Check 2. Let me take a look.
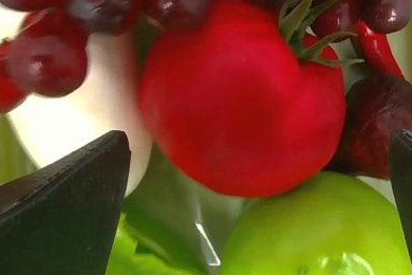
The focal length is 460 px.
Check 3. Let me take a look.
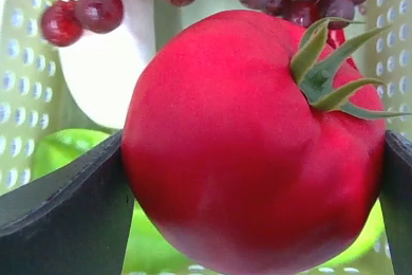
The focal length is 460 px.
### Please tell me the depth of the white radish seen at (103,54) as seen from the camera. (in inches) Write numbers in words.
nine inches

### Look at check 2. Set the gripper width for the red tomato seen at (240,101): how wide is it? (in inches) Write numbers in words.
three inches

